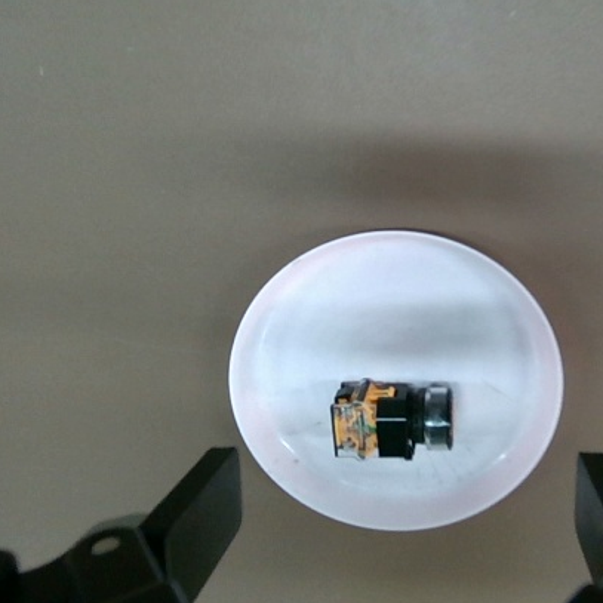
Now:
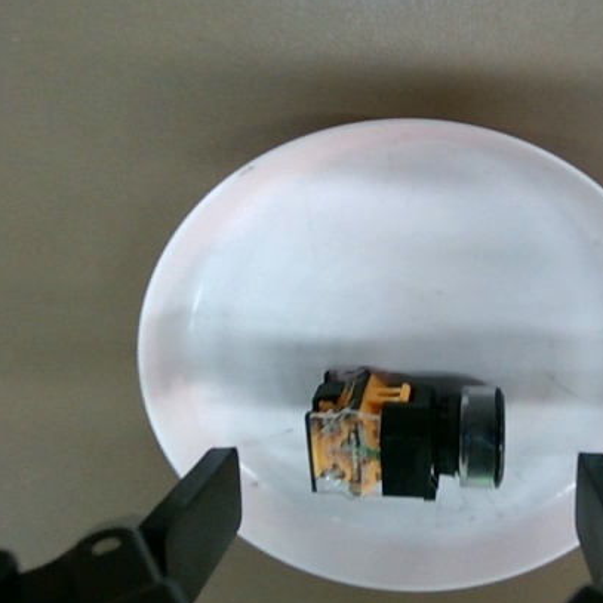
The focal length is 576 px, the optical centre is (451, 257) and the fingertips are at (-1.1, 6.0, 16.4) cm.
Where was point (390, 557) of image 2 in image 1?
[383, 505]
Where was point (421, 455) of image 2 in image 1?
[401, 431]
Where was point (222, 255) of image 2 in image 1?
[278, 311]
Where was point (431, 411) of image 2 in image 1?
[407, 402]
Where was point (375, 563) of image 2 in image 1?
[374, 509]
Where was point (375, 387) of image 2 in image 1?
[373, 389]
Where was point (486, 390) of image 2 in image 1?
[441, 389]
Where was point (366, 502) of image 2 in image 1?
[369, 463]
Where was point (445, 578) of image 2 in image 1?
[420, 520]
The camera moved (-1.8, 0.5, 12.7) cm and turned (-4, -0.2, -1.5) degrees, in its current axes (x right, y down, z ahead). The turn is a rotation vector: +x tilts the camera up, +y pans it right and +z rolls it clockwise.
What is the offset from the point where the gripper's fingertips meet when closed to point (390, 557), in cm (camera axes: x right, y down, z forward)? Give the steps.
In image 1: (383, 505)
Lens distortion: small
With the camera's turn undone = (383, 505) rotated by (4, 0.2, 1.5) degrees = (381, 457)
Disparity in y = 457 - 557 = -100 px
Pixels from centre = 457 - 257 = 200 px
Depth = (focal length · move down - pixels from centre · move ahead) / disparity = (576 · 0.5 - 200 · 12.7) / (-100) = (288 - 2540) / (-100) = -2252 / (-100) = 22.5 cm
Right of the camera ≈ -2.4 cm
Down from the camera ≈ 11.9 cm
From the fingertips = (right, down, depth) - fingertips = (-2.4, 11.9, 22.5) - (-1.1, 6.0, 16.4) = (-1.3, 5.9, 6.1) cm
Would closing now pinch that exact spot? no
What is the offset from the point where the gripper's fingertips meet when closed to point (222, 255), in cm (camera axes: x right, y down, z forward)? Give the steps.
In image 1: (278, 311)
Lens distortion: small
With the camera's turn undone = (278, 311) rotated by (4, 0.2, 1.5) degrees = (280, 266)
Disparity in x = 280 - 222 = 58 px
Pixels from centre = 280 - 451 = -171 px
Depth = (focal length · move right - pixels from centre · move ahead) / disparity = (576 · (-1.8) - (-171) · 12.7) / 58 = (-1036.8 - (-2171.7)) / 58 = 1134.9 / 58 = 19.6 cm
Right of the camera = (x - centre x) · depth / focal length = (222 - 451) · 19.6 / 576 = -7.8 cm
Down from the camera = (y - centre y) · depth / focal length = (255 - 257) · 19.6 / 576 = -0.1 cm
From the fingertips = (right, down, depth) - fingertips = (-7.8, -0.1, 19.6) - (-1.1, 6.0, 16.4) = (-6.7, -6.1, 3.2) cm
Would closing now pinch that exact spot? no
